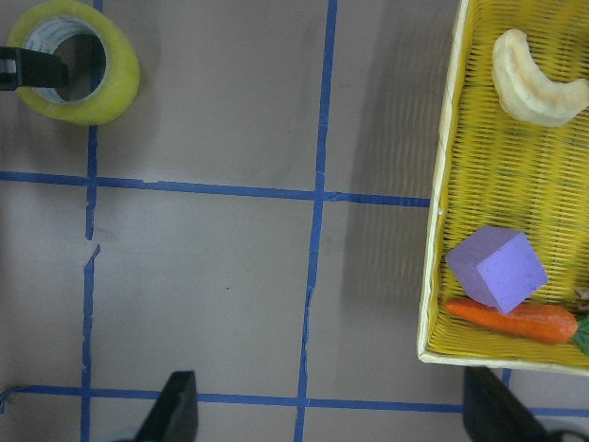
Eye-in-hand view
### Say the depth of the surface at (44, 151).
Estimated at 46.4 cm.

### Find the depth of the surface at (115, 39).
41.0 cm, roughly.

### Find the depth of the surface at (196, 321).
Around 48.8 cm.

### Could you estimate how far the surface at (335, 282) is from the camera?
49.0 cm, roughly.

